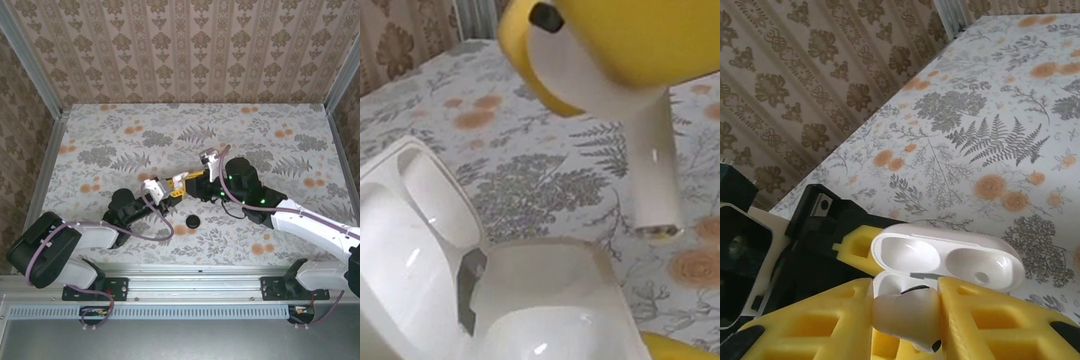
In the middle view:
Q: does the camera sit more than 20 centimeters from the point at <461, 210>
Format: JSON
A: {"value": false}
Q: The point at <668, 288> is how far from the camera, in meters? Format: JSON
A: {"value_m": 0.371}
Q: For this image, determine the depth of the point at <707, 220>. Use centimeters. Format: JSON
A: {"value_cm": 42.1}
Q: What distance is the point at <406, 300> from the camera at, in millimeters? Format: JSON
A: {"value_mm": 61}
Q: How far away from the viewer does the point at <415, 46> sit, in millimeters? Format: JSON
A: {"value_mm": 803}
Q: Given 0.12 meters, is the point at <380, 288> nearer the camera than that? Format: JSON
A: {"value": true}
